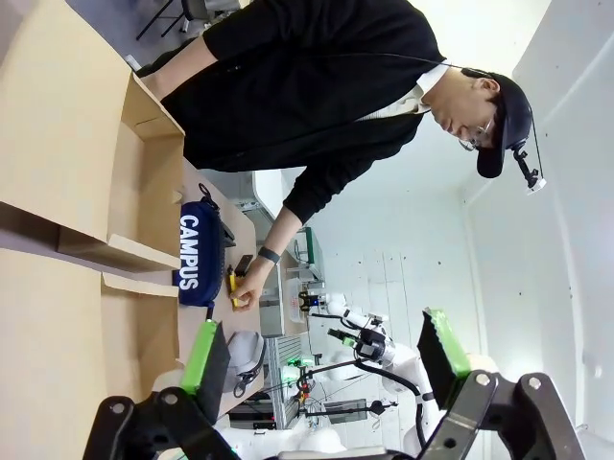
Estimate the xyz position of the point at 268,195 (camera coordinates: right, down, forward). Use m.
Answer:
(-0.177, -0.185, 1.588)

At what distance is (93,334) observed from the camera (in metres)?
0.292

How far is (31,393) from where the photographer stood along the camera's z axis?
0.187 metres

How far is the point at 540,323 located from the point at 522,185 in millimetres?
1156

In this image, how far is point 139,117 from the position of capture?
49.7 cm

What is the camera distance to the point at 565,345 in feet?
6.337

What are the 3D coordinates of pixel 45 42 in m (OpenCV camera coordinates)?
(-0.251, -0.186, 0.228)

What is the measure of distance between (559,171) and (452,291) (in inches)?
66.25

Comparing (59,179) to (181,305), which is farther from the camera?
(181,305)

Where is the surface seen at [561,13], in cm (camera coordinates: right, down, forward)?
(179.4, -155.8, 158.8)

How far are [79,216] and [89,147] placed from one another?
3.09 inches

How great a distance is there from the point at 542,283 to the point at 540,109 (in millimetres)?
1359

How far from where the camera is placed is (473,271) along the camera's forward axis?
131.45 inches

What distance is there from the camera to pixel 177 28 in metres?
2.120

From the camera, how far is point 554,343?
2.054m

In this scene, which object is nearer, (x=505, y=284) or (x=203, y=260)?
(x=203, y=260)

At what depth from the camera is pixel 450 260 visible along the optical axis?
3410 millimetres

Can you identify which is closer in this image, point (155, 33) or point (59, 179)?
point (59, 179)

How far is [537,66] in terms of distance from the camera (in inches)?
81.16

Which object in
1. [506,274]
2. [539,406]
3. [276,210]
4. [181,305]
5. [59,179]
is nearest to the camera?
[539,406]

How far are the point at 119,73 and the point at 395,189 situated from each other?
356.4 centimetres

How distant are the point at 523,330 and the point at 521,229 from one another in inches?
33.95

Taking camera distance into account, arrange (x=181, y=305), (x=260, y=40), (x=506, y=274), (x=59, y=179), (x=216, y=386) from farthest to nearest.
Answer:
(x=506, y=274) → (x=181, y=305) → (x=260, y=40) → (x=59, y=179) → (x=216, y=386)
